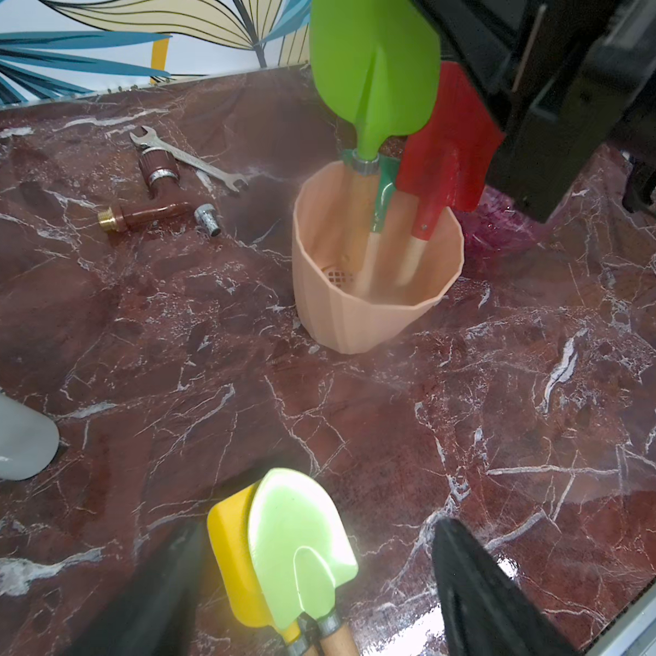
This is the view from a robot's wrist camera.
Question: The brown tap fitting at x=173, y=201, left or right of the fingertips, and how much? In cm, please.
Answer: Left: 15.1 cm

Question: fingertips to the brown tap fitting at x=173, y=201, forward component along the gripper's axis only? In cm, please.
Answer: 33.9 cm

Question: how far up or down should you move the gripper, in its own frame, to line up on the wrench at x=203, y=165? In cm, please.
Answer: Up: 5.1 cm

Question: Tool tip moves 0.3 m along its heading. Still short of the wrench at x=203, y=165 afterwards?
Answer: Yes

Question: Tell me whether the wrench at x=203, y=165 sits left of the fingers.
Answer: Yes

